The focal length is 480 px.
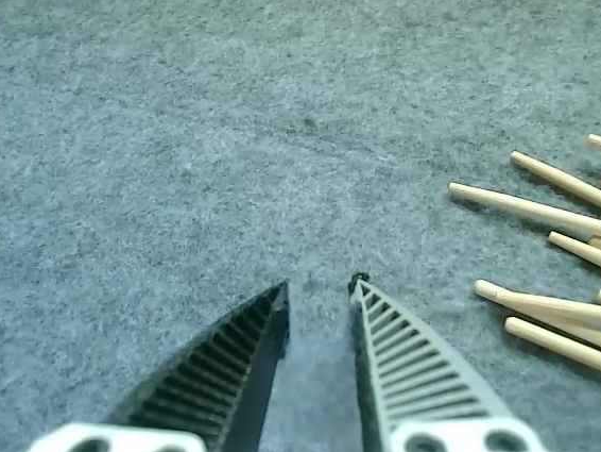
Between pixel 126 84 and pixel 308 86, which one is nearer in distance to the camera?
pixel 308 86

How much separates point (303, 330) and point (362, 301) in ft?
0.21

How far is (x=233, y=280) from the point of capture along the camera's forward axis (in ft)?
0.65

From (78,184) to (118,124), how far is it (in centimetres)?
3.9

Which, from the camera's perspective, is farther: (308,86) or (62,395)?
(308,86)

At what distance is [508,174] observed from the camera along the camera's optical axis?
19.5cm

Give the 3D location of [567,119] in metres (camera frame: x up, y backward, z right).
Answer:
(0.045, -0.202, 0.114)

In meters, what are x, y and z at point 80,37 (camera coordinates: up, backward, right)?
(0.117, -0.301, -0.137)

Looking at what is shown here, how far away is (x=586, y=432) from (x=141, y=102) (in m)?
0.25

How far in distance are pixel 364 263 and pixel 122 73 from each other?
7.27 inches

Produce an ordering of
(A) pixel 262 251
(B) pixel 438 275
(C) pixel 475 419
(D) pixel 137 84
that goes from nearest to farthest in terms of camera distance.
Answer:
1. (C) pixel 475 419
2. (B) pixel 438 275
3. (A) pixel 262 251
4. (D) pixel 137 84

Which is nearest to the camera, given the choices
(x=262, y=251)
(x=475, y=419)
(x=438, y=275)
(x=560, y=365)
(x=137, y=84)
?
(x=475, y=419)

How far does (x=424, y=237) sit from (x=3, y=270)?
0.621 feet

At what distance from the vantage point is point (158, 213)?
22.3 centimetres

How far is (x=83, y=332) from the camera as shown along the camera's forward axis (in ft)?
0.66

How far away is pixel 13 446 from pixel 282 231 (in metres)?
0.13

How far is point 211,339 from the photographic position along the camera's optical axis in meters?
0.11

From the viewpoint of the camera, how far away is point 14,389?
194mm

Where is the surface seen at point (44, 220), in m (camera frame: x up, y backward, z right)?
(0.003, -0.235, -0.123)

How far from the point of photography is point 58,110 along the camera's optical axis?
0.27 m

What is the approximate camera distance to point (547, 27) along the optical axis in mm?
229

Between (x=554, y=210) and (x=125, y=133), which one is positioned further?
(x=125, y=133)

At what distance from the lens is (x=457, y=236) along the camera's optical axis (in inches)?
7.36
